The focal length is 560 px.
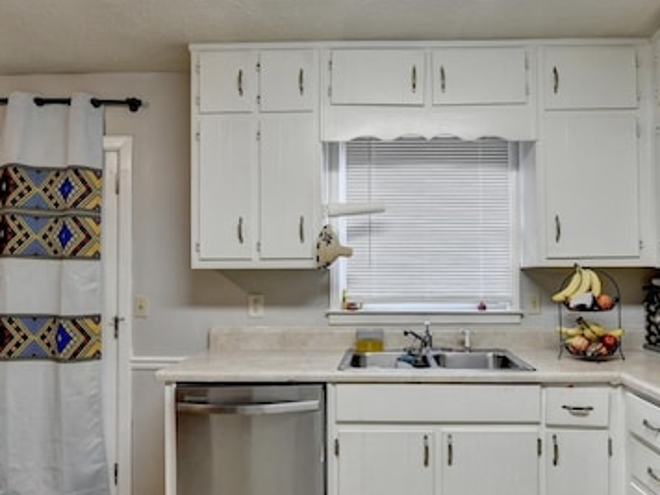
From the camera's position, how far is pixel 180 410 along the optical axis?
2.30 metres

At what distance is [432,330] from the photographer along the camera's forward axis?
281cm

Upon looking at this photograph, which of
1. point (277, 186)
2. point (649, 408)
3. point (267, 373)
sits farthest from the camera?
point (277, 186)

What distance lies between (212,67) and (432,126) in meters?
1.07

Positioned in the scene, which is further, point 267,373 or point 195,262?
point 195,262

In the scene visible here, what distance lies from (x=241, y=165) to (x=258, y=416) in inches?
45.5

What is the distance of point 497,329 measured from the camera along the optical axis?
276 centimetres

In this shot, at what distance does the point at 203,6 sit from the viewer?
242 cm

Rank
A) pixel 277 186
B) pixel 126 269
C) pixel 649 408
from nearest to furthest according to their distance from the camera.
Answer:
pixel 649 408, pixel 277 186, pixel 126 269

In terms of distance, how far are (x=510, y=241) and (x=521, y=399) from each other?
3.21 ft

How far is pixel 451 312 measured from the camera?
282 cm

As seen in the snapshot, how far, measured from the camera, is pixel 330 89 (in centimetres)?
267

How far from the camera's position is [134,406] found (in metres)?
3.12

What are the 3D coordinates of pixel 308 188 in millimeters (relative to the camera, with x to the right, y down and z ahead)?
(-85, -273, 2674)

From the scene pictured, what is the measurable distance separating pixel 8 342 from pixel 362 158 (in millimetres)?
2039

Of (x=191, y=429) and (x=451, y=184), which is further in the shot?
(x=451, y=184)

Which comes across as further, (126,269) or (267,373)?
(126,269)

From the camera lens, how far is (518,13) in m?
2.34

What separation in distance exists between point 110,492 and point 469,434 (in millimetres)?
2017

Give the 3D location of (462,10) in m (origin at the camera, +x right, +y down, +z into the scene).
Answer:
(0.56, -0.98, 2.33)

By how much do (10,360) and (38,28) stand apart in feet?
5.30

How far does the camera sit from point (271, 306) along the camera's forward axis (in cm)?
299

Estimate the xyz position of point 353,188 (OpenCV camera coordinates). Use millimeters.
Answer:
(137, -307, 2976)
